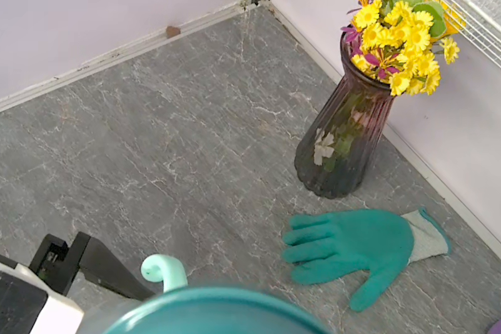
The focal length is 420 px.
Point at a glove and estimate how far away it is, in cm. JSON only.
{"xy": [377, 241], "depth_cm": 55.6}
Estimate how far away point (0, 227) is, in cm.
54.3
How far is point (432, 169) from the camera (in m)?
0.61
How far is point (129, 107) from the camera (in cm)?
65.0
